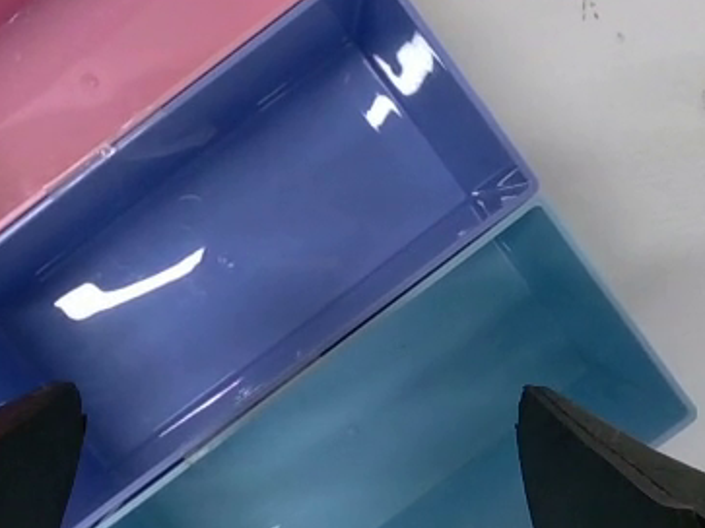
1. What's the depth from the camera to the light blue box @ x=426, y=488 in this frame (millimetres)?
268 millimetres.
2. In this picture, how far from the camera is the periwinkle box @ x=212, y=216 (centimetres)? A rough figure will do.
26 centimetres.
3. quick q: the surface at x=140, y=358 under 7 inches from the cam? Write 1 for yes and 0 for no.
0
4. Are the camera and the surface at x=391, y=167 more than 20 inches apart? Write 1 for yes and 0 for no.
0
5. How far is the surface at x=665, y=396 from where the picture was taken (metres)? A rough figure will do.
0.21 metres.
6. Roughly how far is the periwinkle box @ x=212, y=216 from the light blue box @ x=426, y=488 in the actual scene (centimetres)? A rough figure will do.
12 centimetres.
